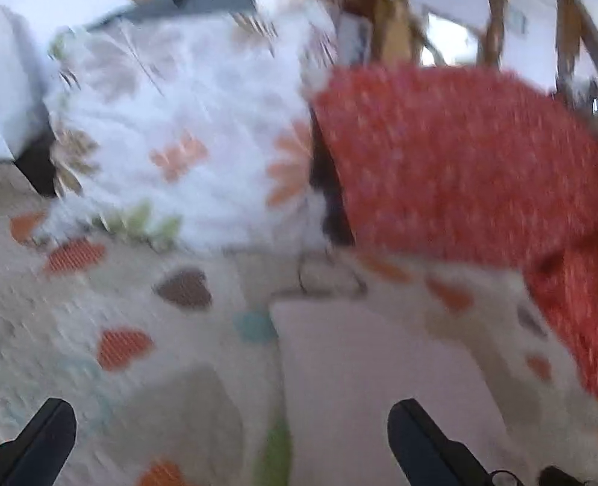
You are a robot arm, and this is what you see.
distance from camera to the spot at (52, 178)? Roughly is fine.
About 58 centimetres.

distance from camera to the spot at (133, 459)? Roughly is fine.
About 21 centimetres.

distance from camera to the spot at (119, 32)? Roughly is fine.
About 49 centimetres.

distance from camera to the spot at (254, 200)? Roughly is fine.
About 51 centimetres.

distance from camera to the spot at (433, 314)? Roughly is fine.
About 49 centimetres.

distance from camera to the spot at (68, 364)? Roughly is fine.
About 28 centimetres.

